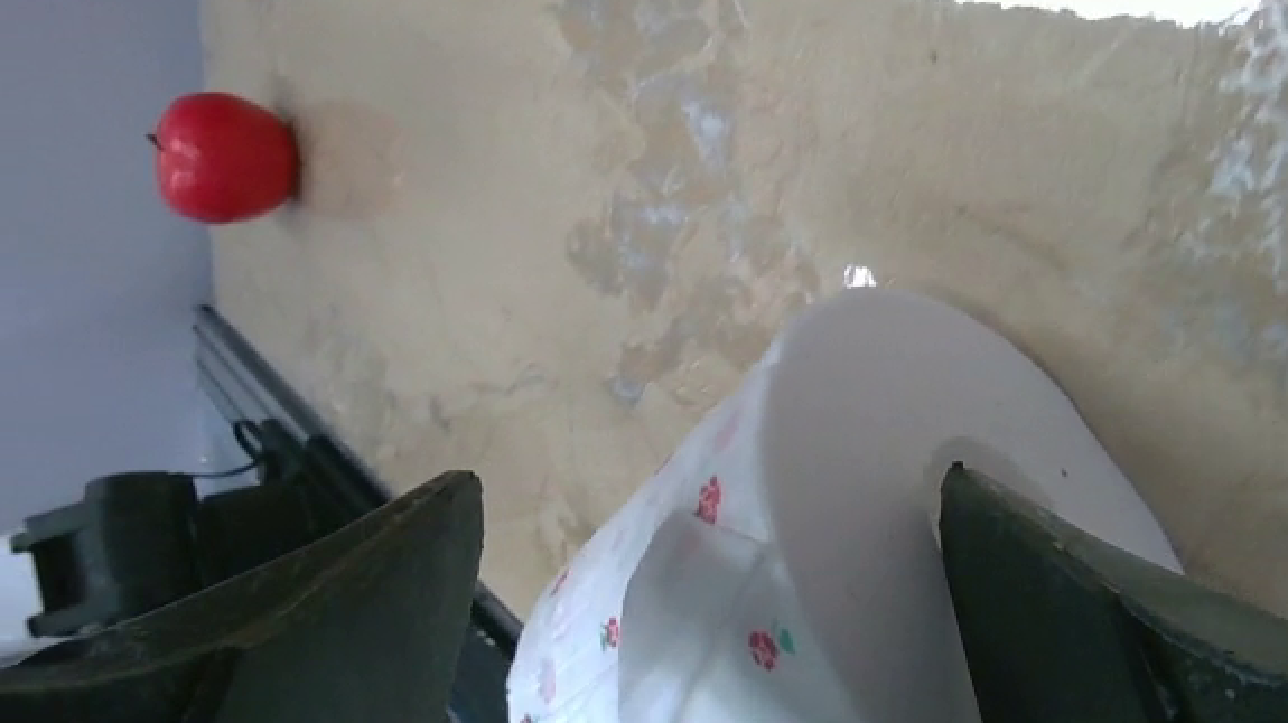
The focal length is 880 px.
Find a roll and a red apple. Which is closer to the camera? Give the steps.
Roll: pixel (879, 498), depth ≈ 15.0 cm
Red apple: pixel (225, 157), depth ≈ 50.3 cm
Comparison: 15.0 < 50.3
Closer to the camera: roll
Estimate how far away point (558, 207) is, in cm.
34.3
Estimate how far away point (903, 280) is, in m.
0.231
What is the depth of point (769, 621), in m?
0.135
